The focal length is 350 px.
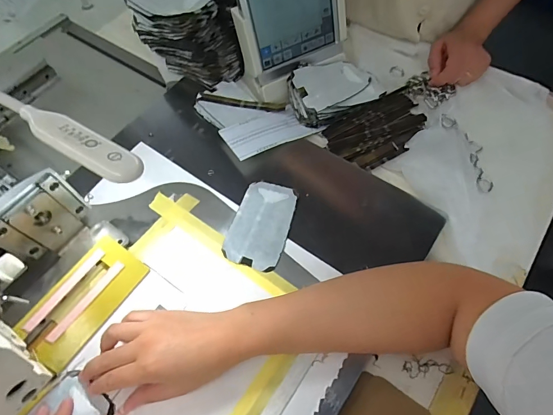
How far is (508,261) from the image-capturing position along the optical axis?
0.436m

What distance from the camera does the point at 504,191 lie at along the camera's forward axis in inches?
18.61

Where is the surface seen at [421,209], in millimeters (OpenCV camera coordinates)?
(184, 3, 451)

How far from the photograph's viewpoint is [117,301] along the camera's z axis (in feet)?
1.318

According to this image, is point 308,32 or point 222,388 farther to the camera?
point 308,32

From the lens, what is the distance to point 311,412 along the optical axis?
1.147 ft

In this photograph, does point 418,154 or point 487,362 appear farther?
point 418,154

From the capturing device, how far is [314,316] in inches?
13.80

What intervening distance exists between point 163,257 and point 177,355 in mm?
134

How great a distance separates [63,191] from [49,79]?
0.852 feet

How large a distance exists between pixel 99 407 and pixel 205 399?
0.107m

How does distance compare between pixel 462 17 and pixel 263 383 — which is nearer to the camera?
pixel 263 383

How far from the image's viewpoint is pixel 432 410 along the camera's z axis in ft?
1.200

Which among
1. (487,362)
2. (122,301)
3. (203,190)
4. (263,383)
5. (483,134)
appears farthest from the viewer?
(483,134)

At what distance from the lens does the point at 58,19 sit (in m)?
0.677

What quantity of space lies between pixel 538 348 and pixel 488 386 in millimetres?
61

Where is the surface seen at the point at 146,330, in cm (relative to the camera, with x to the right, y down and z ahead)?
(-13.1, 12.4, 35.0)

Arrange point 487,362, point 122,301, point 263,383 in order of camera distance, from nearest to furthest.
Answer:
point 487,362 < point 263,383 < point 122,301

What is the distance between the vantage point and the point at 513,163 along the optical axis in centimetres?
49.2

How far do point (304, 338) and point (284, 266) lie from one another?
0.096m

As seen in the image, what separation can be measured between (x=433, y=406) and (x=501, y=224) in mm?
233

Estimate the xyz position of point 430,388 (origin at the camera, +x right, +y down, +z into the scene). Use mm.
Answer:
(163, 192, 375)

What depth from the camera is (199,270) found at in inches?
16.65
